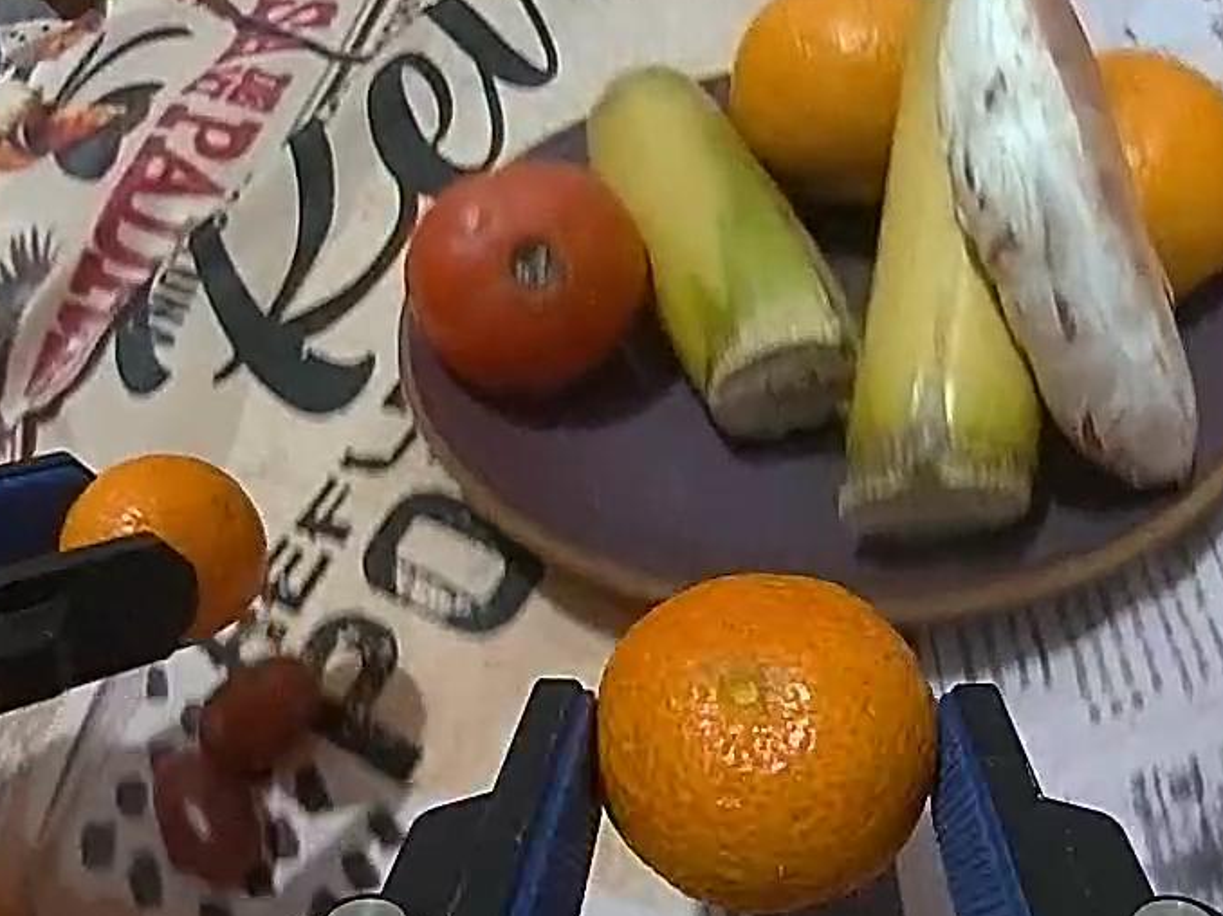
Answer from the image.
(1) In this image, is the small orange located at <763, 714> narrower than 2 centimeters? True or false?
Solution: False
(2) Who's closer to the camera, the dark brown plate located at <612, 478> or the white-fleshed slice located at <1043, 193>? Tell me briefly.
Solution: the white-fleshed slice
